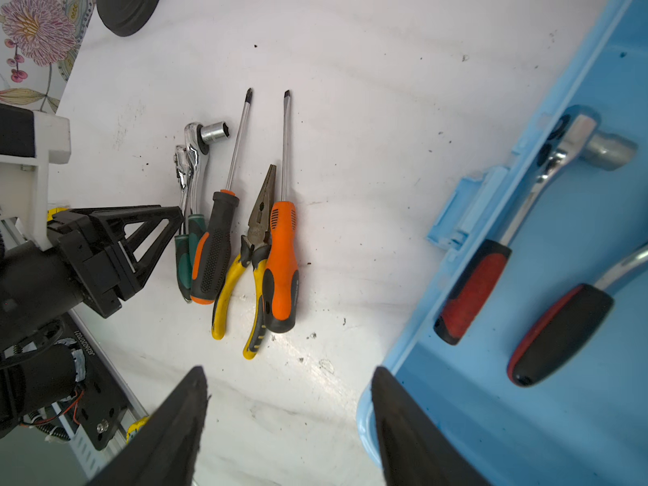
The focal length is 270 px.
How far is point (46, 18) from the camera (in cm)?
40.6
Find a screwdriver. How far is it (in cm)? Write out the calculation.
Pixel: (214, 247)
Edge pixels: (201, 304), (252, 91)
Size in pixels = sqrt((252 - 201)^2 + (304 - 91)^2) = 219 px
Physical size ≈ 19.8 cm
Depth = focal length * physical size / size in pixels = 270 * 19.8 / 219 = 24.4 cm
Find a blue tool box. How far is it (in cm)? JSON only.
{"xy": [592, 427], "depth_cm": 15.8}
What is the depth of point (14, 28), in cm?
38.6
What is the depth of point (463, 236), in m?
0.136
